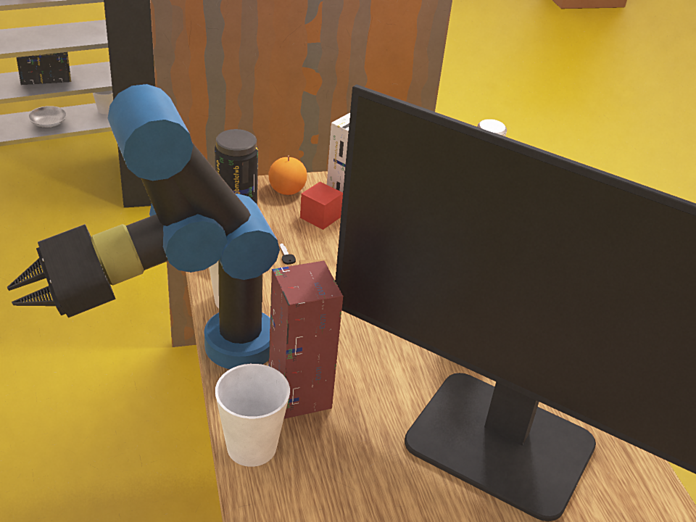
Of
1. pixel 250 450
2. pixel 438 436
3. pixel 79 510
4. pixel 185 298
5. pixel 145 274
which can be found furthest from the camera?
pixel 145 274

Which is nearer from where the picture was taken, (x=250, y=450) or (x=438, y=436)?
(x=250, y=450)

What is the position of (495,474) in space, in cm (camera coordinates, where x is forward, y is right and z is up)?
(112.2, 18.7, -27.1)

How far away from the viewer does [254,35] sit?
1765 mm

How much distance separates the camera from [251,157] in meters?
1.456

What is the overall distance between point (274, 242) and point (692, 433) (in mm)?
544

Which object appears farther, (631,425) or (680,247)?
(631,425)

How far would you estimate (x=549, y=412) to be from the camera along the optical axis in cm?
121.3

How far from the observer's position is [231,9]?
172.1cm

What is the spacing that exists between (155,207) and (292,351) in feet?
0.798

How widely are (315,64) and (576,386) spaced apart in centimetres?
102.2

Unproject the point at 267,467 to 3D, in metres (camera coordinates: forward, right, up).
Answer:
(1.114, -0.101, -0.261)

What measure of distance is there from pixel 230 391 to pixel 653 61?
324.6 cm

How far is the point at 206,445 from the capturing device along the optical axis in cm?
200.1

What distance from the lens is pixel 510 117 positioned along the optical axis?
3.324 m

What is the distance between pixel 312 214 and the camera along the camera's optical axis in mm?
1515

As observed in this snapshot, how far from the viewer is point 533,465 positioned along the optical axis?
1.138 meters
